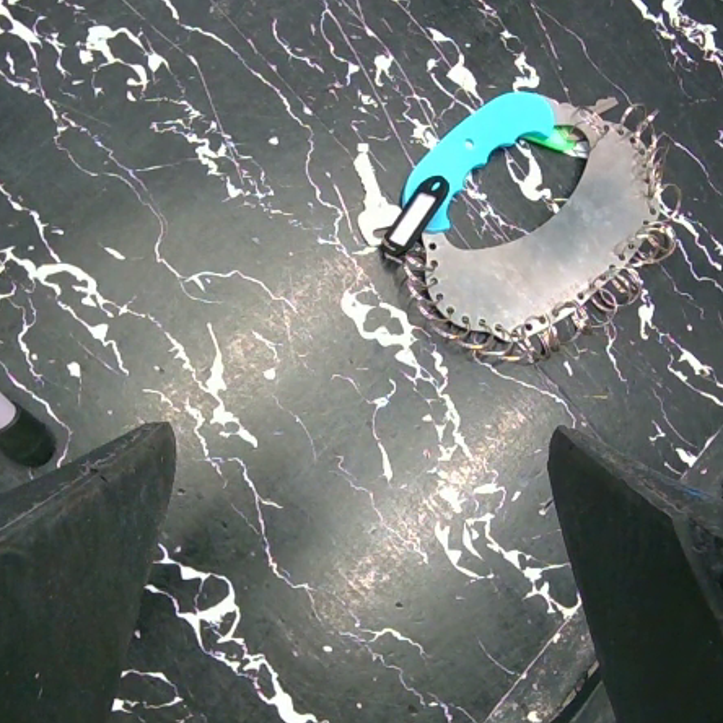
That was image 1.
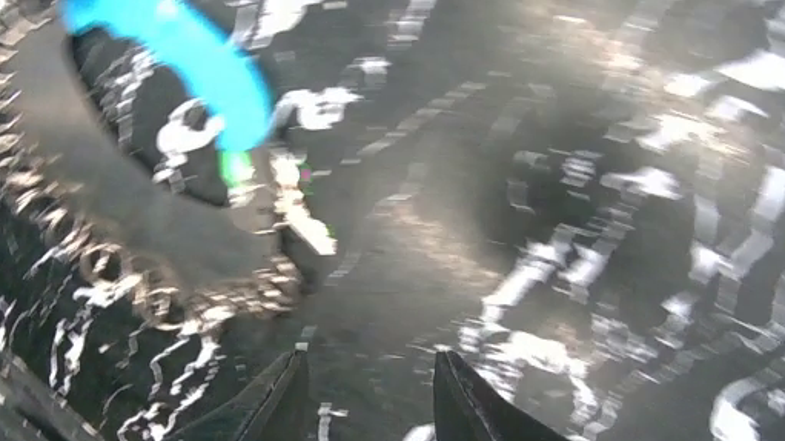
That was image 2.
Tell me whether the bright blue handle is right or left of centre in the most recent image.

left

